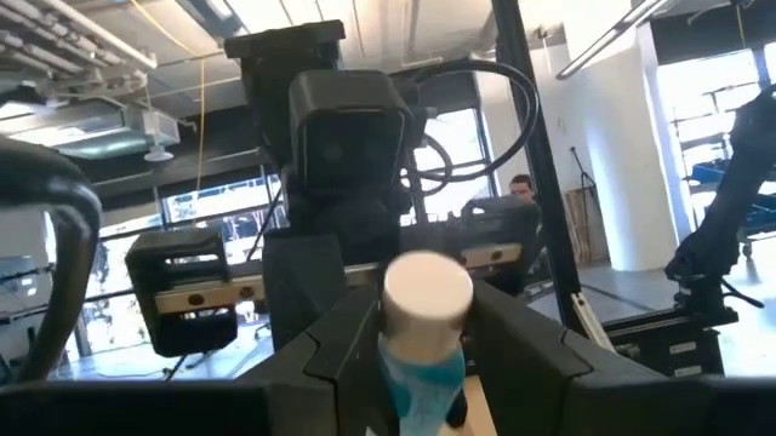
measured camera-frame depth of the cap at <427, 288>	9 centimeters
